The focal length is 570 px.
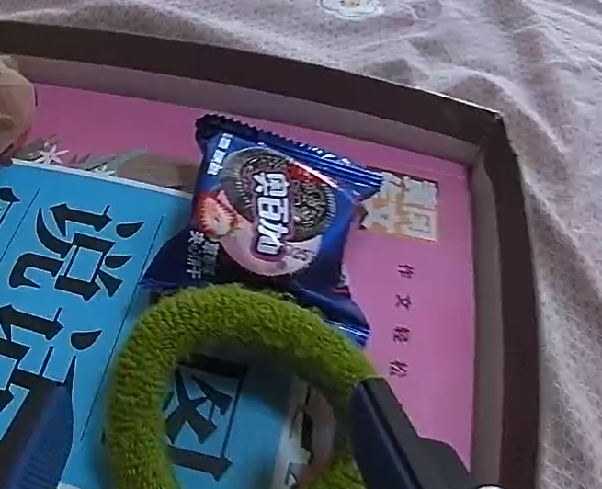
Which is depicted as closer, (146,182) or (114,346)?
(114,346)

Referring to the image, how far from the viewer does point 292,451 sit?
0.161 metres

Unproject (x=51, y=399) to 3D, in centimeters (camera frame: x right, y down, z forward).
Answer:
(-4.8, 3.1, 9.9)

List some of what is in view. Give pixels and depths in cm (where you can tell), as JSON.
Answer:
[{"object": "cookie packet", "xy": [275, 219], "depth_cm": 17.6}, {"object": "green hair ring", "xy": [233, 430]}]

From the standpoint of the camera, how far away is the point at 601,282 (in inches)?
8.17

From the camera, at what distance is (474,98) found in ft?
0.878

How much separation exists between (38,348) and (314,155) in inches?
4.67

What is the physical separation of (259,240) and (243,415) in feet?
0.174

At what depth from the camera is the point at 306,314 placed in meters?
0.154

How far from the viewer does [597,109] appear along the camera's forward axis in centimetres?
28.7

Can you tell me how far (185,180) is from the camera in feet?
0.700

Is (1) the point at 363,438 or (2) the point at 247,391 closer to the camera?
(1) the point at 363,438

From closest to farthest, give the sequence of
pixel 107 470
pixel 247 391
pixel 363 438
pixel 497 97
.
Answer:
pixel 363 438
pixel 107 470
pixel 247 391
pixel 497 97

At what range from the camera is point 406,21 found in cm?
29.5

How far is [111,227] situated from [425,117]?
13.4 cm

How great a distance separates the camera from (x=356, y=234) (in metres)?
0.210

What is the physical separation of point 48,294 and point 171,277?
4.4 cm

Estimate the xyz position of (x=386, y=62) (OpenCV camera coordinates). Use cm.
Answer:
(4.4, -8.8, 26.5)
